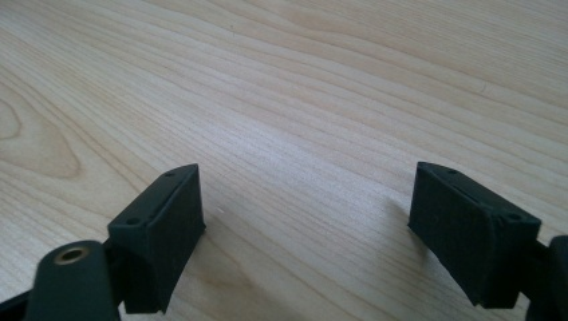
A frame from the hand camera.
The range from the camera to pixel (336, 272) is 9.9 centimeters.
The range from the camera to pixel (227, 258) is 10.1 centimeters.
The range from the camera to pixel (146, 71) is 14.6 centimeters.
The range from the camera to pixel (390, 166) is 11.9 centimeters.
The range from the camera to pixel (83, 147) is 12.4 centimeters.
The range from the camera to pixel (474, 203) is 6.5 centimeters.
